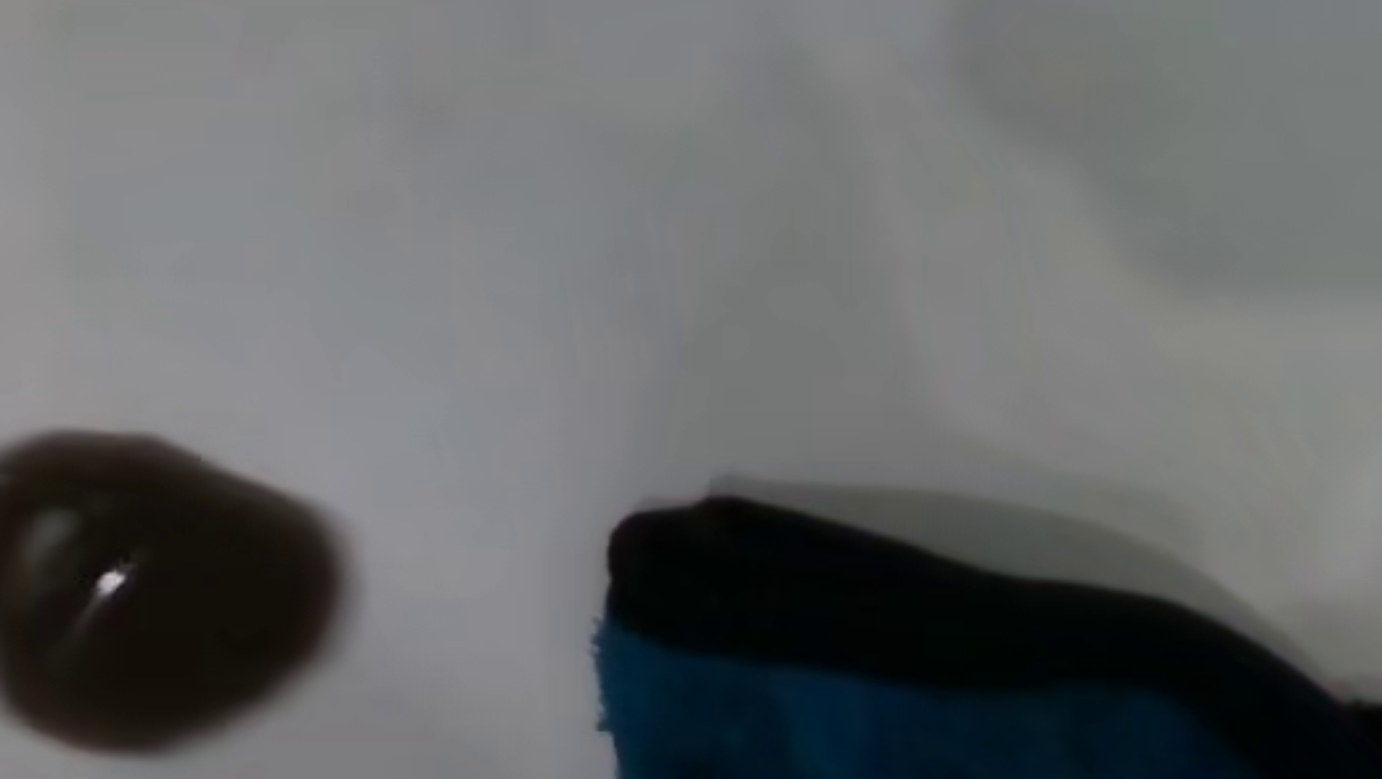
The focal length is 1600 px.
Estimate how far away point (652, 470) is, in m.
0.202
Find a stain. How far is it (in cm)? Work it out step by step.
Location: (146, 586)
Opposite edges: (76, 744), (191, 457)
Size in pixels = sqrt((191 - 76)^2 + (744 - 457)^2) = 309 px
True size ≈ 3.8 cm
Distance = focal length * true size / size in pixels = 1600 * 3.8 / 309 = 19.7 cm
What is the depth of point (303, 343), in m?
0.203
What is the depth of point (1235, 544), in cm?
20.2
